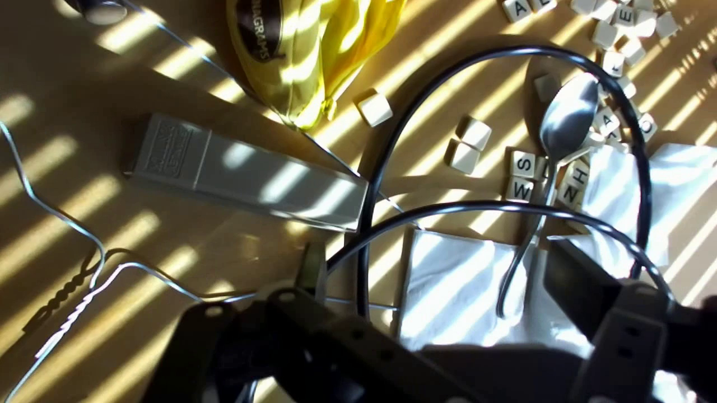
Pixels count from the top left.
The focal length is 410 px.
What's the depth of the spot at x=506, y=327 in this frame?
approximately 29.8 centimetres
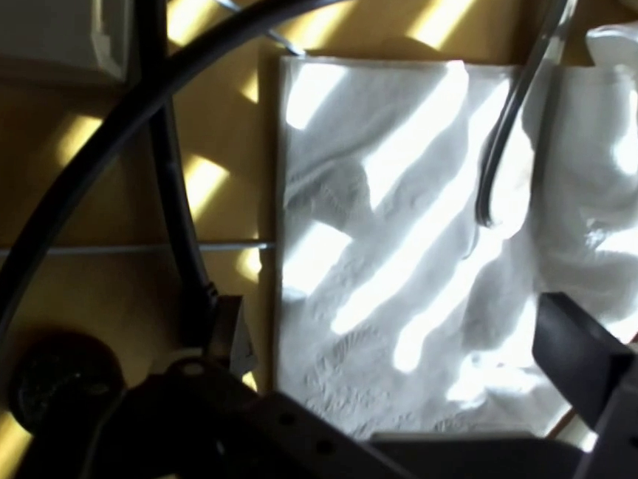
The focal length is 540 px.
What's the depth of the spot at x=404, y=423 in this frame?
approximately 20.0 centimetres
